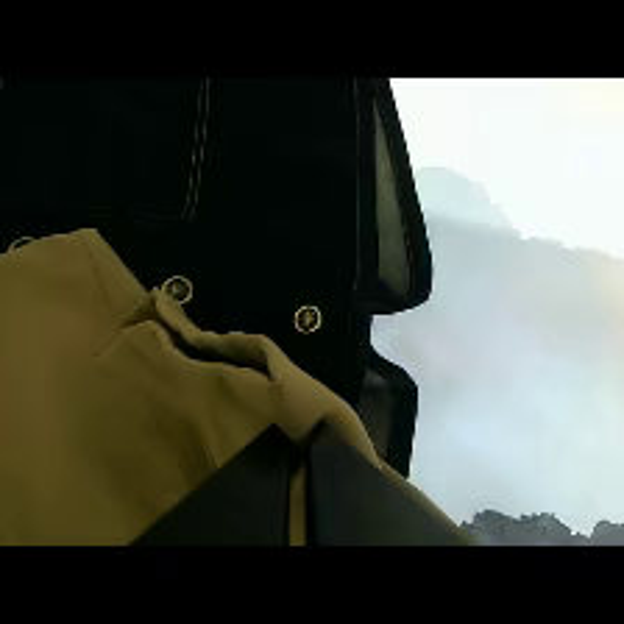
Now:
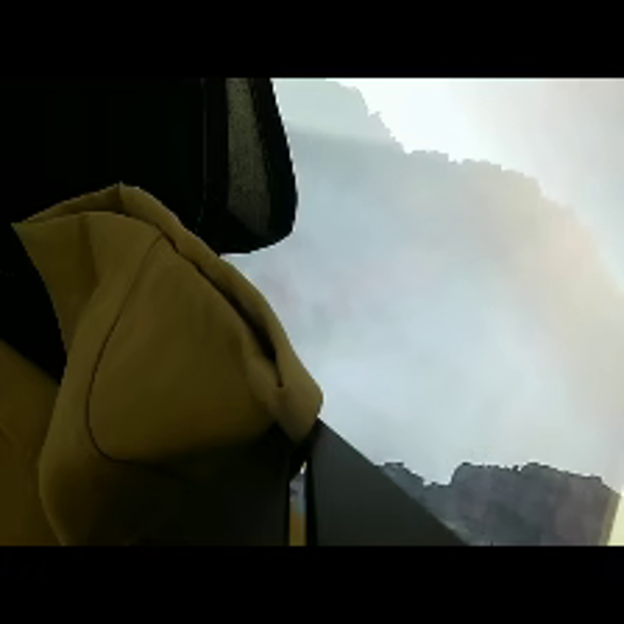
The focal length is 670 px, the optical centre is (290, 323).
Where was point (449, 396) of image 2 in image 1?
[564, 461]
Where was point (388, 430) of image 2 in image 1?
[505, 486]
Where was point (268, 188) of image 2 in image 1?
[410, 261]
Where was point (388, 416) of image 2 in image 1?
[506, 473]
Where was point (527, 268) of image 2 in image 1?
out of view
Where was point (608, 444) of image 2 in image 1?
out of view
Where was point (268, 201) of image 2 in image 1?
[410, 273]
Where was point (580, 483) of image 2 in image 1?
out of view
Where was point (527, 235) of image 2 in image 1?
out of view
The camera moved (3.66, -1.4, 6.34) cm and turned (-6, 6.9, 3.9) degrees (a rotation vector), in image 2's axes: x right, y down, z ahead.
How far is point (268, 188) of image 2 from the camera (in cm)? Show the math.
In image 1: (410, 261)
Lens distortion: small
Without the rotation = (410, 261) rotated by (6, -6.9, -3.9) degrees = (322, 185)
Parallax in x = 322 - 268 = 54 px
Pixels from centre = 322 - 290 = 32 px
Depth = (focal length * move right - pixels from centre * move ahead) / parallax = (670 * 3.66 - 32 * 6.34) / 54 = (2452.2 - 202.88) / 54 = 2249.32 / 54 = 41.7 cm
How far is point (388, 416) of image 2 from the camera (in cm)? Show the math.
In image 1: (506, 473)
Lens distortion: small
Without the rotation = (506, 473) rotated by (6, -6.9, -3.9) degrees = (424, 386)
Parallax in x = 424 - 388 = 36 px
Pixels from centre = 424 - 290 = 134 px
Depth = (focal length * move right - pixels from centre * move ahead) / parallax = (670 * 3.66 - 134 * 6.34) / 36 = (2452.2 - 849.56) / 36 = 1602.64 / 36 = 44.5 cm
